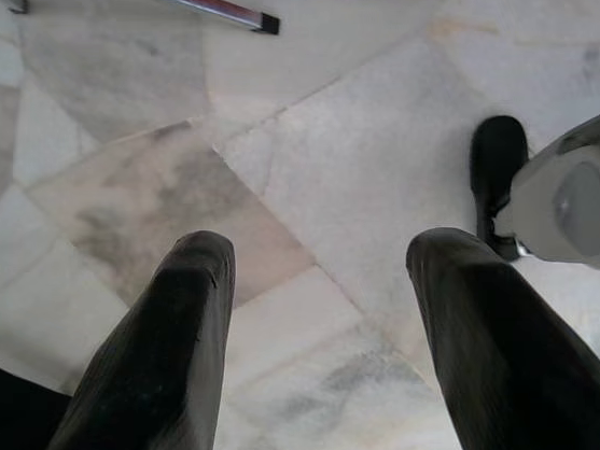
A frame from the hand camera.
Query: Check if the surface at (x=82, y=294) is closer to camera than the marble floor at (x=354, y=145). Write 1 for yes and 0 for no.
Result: 0
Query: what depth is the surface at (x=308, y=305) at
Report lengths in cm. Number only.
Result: 67.2
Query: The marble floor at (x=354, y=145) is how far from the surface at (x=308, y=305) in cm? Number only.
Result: 24.8
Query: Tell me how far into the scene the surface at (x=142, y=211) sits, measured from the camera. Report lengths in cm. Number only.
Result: 69.4
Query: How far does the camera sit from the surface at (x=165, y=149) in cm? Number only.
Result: 66.7
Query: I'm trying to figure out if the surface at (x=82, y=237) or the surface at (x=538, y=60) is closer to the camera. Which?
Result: surface at (x=538, y=60)
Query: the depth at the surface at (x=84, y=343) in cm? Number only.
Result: 77.7
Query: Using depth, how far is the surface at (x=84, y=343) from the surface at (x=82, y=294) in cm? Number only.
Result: 9.5
